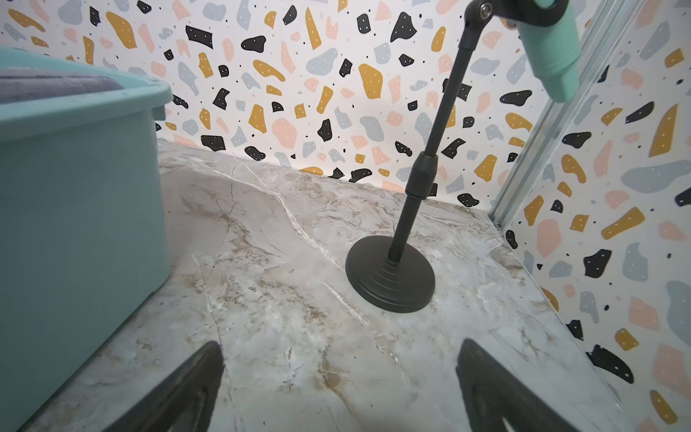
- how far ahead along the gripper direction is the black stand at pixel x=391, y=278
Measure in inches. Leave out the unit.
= 6.3
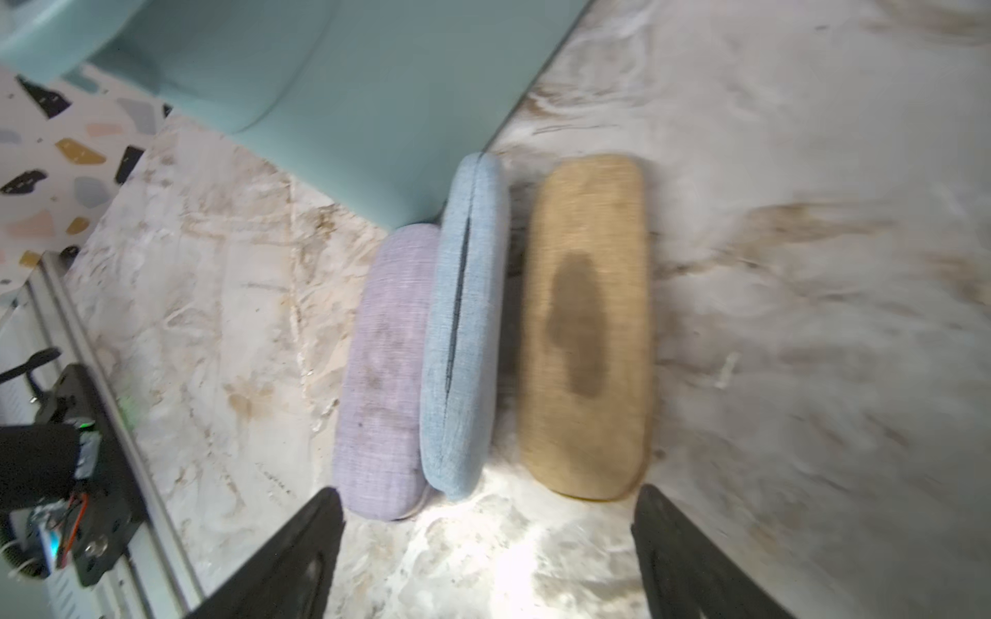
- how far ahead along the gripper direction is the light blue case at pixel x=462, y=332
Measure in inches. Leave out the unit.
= 2.7
